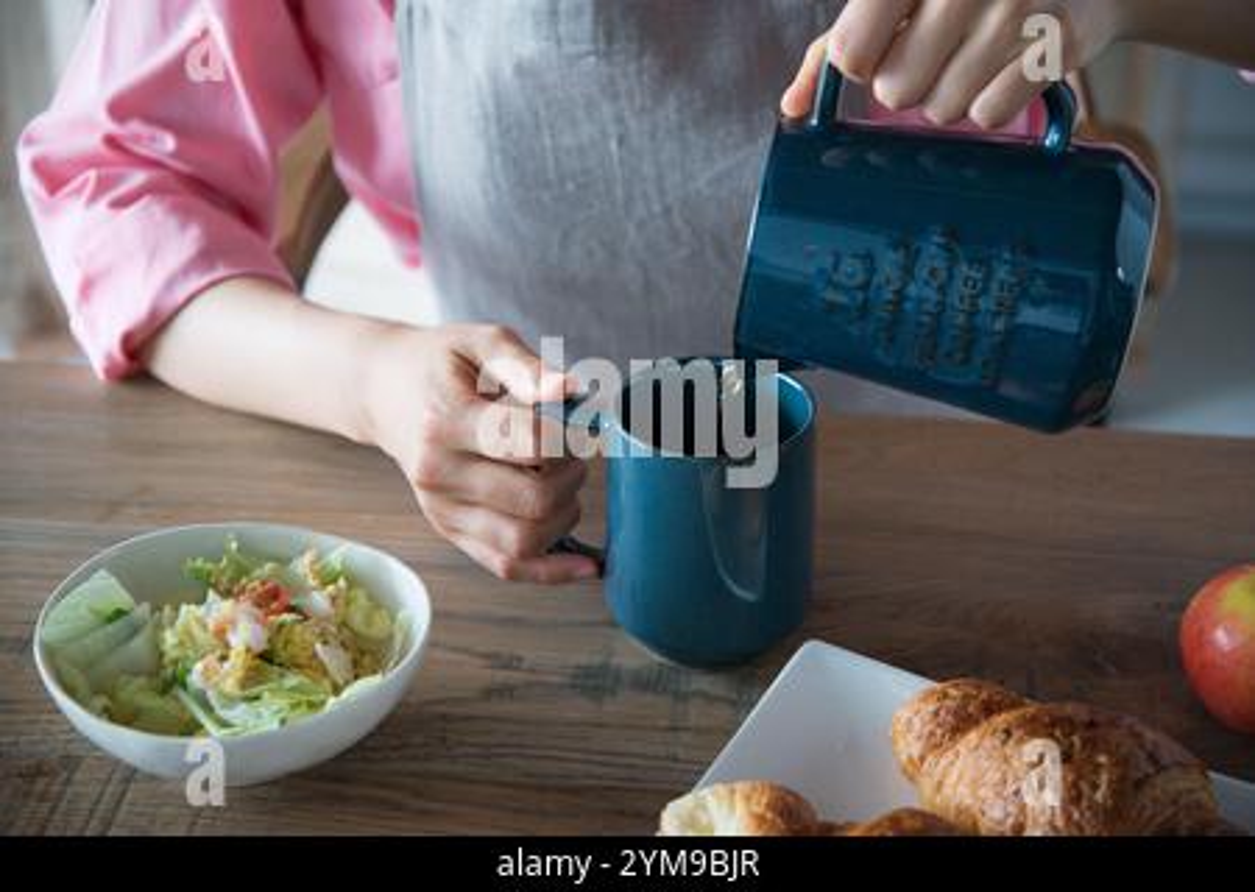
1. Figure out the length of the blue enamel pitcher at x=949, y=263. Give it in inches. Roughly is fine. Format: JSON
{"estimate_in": 6}
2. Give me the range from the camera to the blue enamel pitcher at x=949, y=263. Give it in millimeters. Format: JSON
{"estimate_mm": 942}
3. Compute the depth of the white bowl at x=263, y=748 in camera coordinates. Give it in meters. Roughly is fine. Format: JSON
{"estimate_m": 0.92}
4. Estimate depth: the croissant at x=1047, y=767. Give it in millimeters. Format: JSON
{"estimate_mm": 869}
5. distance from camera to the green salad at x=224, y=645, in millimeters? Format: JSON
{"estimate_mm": 990}
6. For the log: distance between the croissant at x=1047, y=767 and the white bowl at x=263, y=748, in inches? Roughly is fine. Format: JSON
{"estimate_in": 12}
